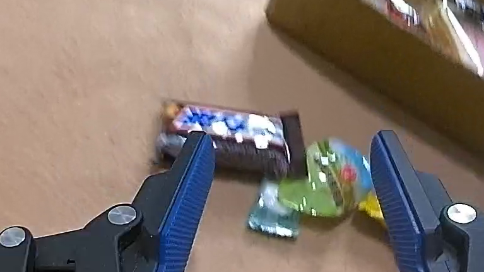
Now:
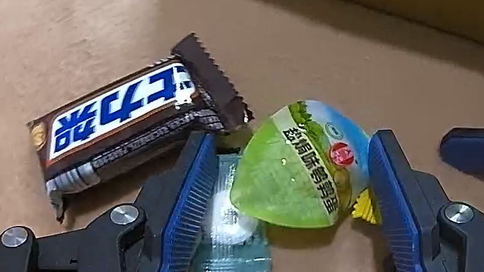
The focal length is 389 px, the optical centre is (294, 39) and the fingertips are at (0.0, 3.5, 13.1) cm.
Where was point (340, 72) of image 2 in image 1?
[366, 137]
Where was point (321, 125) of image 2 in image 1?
[337, 154]
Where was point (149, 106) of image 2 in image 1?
[252, 134]
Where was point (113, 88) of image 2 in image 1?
[231, 110]
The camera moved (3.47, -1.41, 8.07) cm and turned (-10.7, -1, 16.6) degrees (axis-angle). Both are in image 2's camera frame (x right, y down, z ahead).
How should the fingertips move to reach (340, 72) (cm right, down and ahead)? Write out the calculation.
In image 1: (366, 137)
Lens distortion: too large to triangulate
Depth by eye ≈ 15.8 cm
Right of the camera = (x − centre x) × depth / focal length = (340 − 294) × 15.8 / 389 = 1.9 cm
Down from the camera = (y − centre y) × depth / focal length = (72 − 39) × 15.8 / 389 = 1.3 cm
From the fingertips = (right, down, depth) − fingertips = (1.9, 1.3, 15.8) − (0.0, 3.5, 13.1) = (1.9, -2.2, 2.7) cm
Is that point where the fingertips would close? no
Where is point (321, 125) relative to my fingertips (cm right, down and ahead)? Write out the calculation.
In image 1: (337, 154)
Lens distortion: too large to triangulate
Depth by eye ≈ 11.7 cm
Right of the camera = (x − centre x) × depth / focal length = (321 − 294) × 11.7 / 389 = 0.8 cm
Down from the camera = (y − centre y) × depth / focal length = (125 − 39) × 11.7 / 389 = 2.6 cm
From the fingertips = (right, down, depth) − fingertips = (0.8, 2.6, 11.7) − (0.0, 3.5, 13.1) = (0.8, -0.9, -1.4) cm
Is that point where the fingertips would close? maybe
